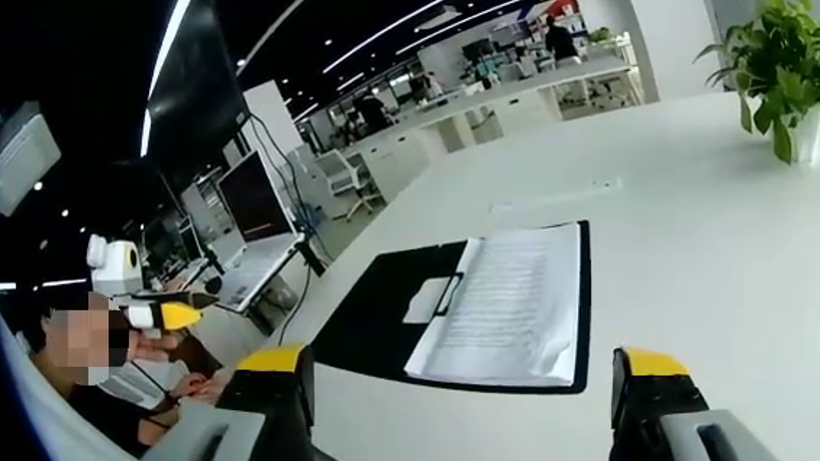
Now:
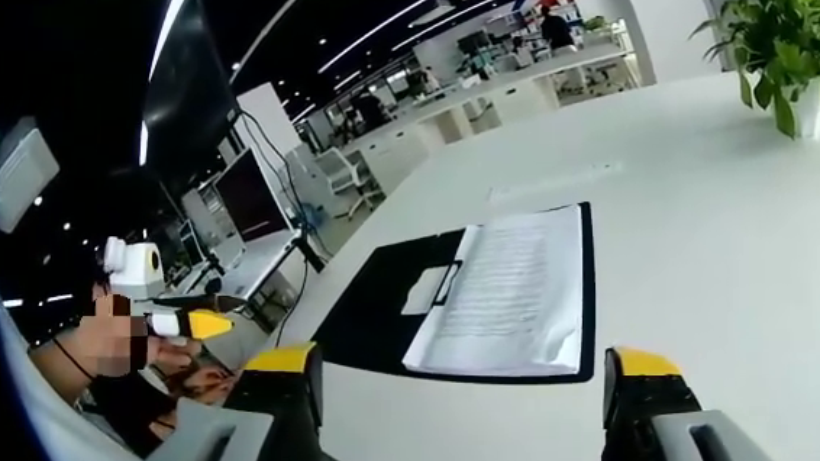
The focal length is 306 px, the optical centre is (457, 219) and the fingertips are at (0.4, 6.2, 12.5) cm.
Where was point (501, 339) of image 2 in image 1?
[500, 351]
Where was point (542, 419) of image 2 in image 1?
[538, 427]
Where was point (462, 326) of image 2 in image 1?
[463, 337]
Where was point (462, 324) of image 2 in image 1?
[463, 334]
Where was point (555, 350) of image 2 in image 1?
[551, 363]
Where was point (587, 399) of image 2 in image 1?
[582, 409]
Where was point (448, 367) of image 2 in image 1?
[449, 375]
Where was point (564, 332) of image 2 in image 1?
[560, 346]
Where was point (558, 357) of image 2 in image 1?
[553, 369]
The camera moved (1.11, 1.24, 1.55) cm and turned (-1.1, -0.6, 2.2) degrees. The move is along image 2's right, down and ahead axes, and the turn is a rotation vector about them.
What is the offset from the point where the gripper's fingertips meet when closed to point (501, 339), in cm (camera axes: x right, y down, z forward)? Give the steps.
Same point in image 1: (500, 351)
Lens distortion: small
With the camera's turn undone = (500, 351) rotated by (1.1, 0.6, -2.2) degrees = (508, 343)
Shift in x = 508 - 501 = 7 px, too small to triangulate
Depth ≈ 32.2 cm
Right of the camera ≈ 5.0 cm
Down from the camera ≈ 13.5 cm
Offset = (right, down, depth) - fingertips = (5.0, 13.5, 32.2) - (0.4, 6.2, 12.5) = (4.6, 7.3, 19.7) cm
If I closed now, would that point be between the fingertips? no
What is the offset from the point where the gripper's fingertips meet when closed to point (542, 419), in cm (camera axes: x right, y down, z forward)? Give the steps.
Same point in image 1: (538, 427)
Lens distortion: too large to triangulate
Depth ≈ 23.0 cm
Right of the camera ≈ 7.8 cm
Down from the camera ≈ 18.4 cm
Offset = (right, down, depth) - fingertips = (7.8, 18.4, 23.0) - (0.4, 6.2, 12.5) = (7.4, 12.2, 10.5) cm
If I closed now, would that point be between the fingertips? no
